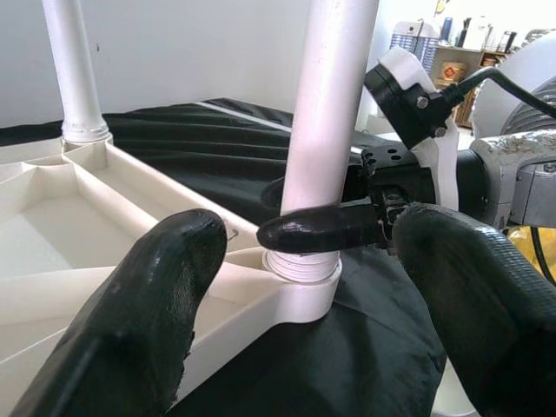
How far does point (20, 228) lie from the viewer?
28.1cm

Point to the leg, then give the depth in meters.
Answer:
(331, 112), 0.192 meters

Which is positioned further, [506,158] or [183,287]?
[506,158]

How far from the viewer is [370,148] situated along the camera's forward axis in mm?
229

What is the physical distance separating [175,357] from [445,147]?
0.16 m

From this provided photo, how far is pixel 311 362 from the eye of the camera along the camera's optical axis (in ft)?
0.74

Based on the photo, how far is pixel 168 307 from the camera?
0.215ft

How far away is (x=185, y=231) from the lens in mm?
80

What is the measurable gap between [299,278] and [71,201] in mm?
223

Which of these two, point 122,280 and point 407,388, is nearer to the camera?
point 122,280

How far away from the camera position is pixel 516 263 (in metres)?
0.06

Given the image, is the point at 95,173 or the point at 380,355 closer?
the point at 380,355

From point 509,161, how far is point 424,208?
5.52 inches

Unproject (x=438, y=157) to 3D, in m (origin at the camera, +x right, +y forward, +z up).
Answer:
(0.079, 0.182, 0.027)

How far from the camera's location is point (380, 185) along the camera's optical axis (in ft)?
0.66

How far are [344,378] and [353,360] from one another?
0.02 metres

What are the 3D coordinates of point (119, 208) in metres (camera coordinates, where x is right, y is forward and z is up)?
(-0.136, 0.291, 0.002)

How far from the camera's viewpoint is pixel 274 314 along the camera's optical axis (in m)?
0.24
